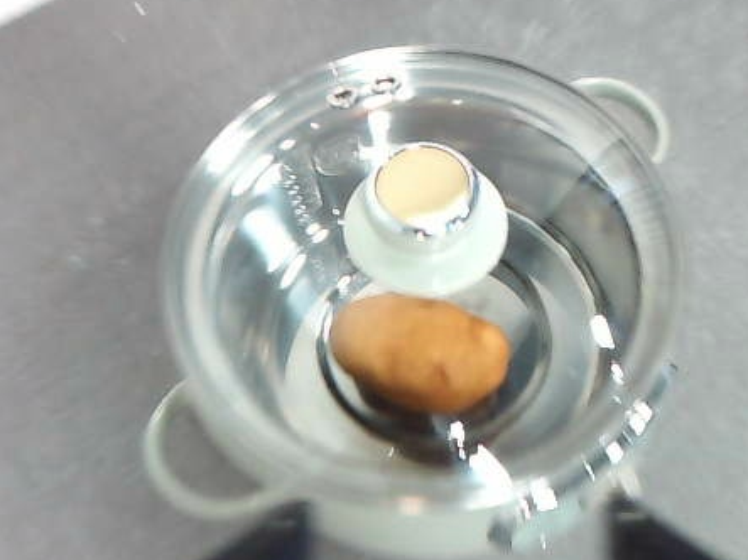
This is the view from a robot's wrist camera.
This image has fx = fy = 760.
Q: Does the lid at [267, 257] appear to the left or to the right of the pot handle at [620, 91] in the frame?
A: Left
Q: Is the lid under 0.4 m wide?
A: Yes
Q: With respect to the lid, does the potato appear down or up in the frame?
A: Down
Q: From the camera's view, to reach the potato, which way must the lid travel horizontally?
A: Right
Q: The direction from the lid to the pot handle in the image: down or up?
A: Up
